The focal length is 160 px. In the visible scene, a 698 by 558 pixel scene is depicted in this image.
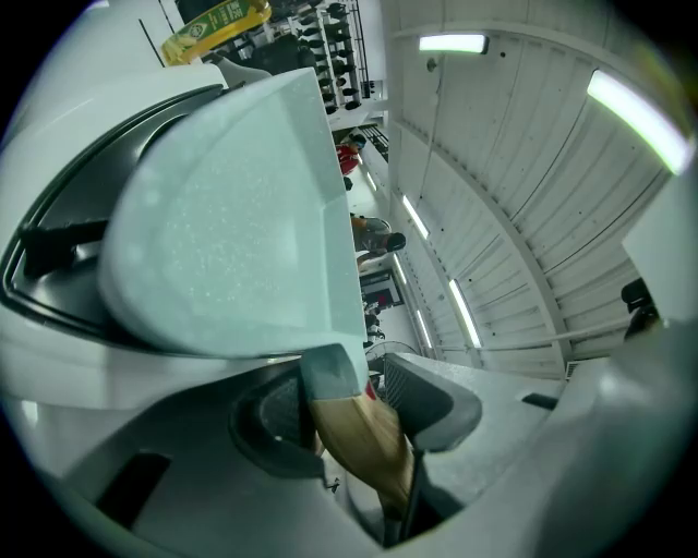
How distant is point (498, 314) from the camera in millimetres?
1925

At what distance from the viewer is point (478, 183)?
169.8cm

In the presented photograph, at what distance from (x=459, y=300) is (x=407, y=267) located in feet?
9.11

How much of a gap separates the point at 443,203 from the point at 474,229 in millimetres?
895

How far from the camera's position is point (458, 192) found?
2.16 metres

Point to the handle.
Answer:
[364,436]

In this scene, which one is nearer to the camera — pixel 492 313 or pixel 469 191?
pixel 469 191

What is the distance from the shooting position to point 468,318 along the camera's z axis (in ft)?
7.34

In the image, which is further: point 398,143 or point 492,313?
point 398,143

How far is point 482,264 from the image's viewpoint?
2117mm

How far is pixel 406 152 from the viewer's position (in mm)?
3159

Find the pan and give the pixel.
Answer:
(230, 207)

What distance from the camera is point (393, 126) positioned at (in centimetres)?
298.2

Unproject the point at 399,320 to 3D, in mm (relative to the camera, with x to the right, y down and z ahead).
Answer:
(1481, 1325, 4762)

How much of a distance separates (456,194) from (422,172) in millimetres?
1025

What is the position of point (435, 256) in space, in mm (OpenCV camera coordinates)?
(1960, -470, 3539)

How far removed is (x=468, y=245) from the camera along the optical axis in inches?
91.94

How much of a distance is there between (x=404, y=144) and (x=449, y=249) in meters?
2.62
